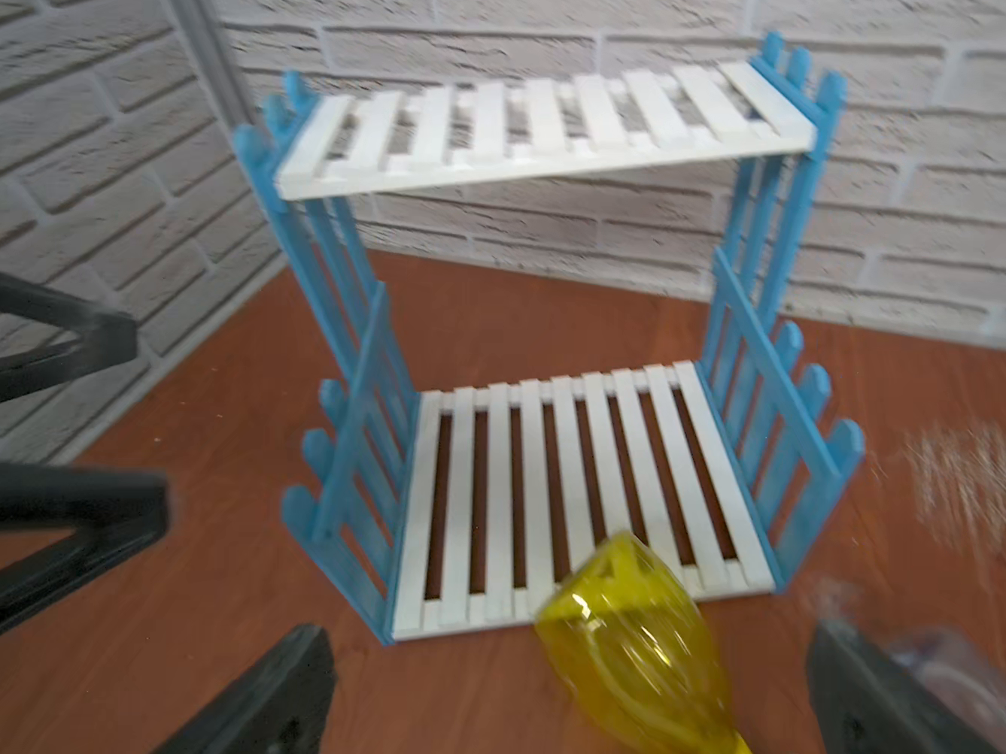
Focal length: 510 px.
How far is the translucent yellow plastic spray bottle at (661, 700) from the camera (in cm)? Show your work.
Physical size ≈ 7.5 cm
Edge pixels: (608, 734), (722, 663)
Apparent size = √((722 - 608)² + (734 - 663)²) = 134 px
Depth = focal length · physical size / apparent size = 510 · 7.5 / 134 = 28.5 cm
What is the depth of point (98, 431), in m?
0.552
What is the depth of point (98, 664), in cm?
37.3
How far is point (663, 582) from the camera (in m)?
0.308
